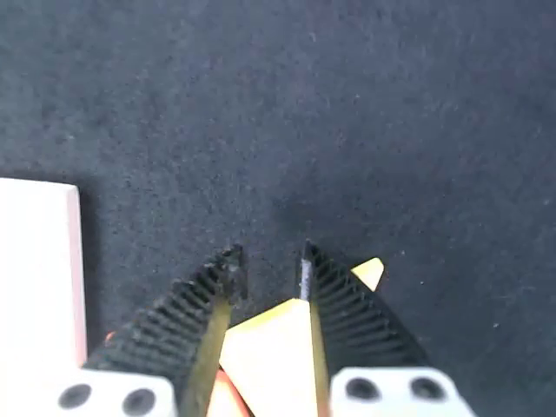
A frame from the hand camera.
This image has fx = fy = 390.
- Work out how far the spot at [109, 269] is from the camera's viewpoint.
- Depth: 14.1 cm.
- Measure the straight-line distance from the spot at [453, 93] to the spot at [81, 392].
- Close to 12.7 cm.
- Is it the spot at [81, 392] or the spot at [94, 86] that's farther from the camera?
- It would be the spot at [94, 86].
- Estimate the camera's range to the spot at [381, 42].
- The camera is 12.1 cm from the spot at [381, 42].
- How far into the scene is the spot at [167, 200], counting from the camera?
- 13.3 cm or so.
